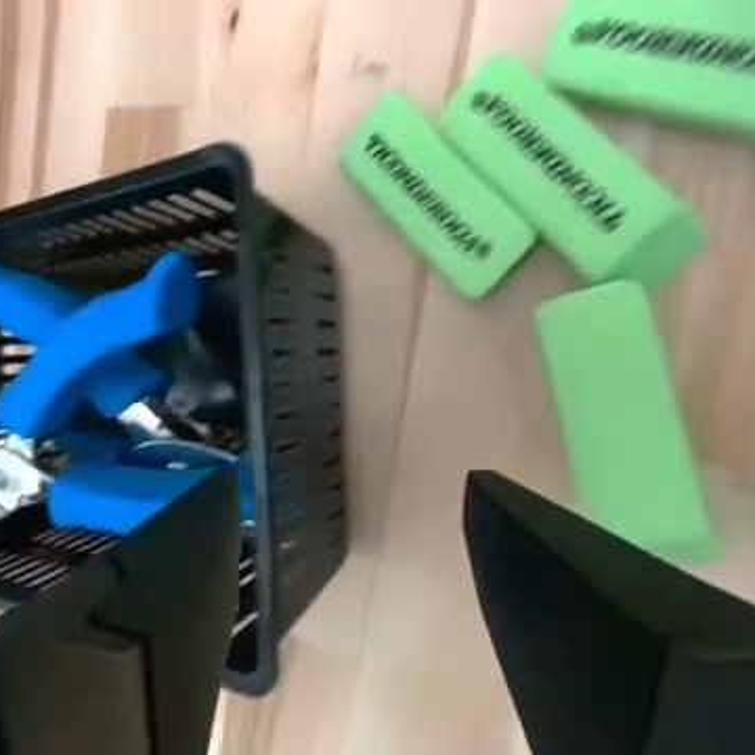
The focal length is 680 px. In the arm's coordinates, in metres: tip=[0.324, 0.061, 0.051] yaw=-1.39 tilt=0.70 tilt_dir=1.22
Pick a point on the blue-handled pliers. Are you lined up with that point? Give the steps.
Blue-handled pliers: at (70, 347)
Where the gripper would land if lowered straight down: (494, 453)
Gap right in the picture ≈ -0.082 m
Gap up in the picture ≈ 0.025 m
Picture right, in the arm's axes = (cos(yaw), sin(yaw)) = (cos(-1.39), sin(-1.39)) = (0.180, -0.984)
Picture up, in the arm's axes = (-sin(yaw), cos(yaw)) = (0.984, 0.180)
Move = gap right · picture right + gap up · picture up = -0.082 · (0.180, -0.984) + 0.025 · (0.984, 0.180) = (0.010, 0.085) m
Goal = tip + move = (0.324, 0.061) + (0.010, 0.085) = (0.334, 0.146) m
Length of the move = √(0.010² + 0.085²) = 0.086 m
Lined up (within 0.02 m)? 0.086 ≥ 0.02, so no
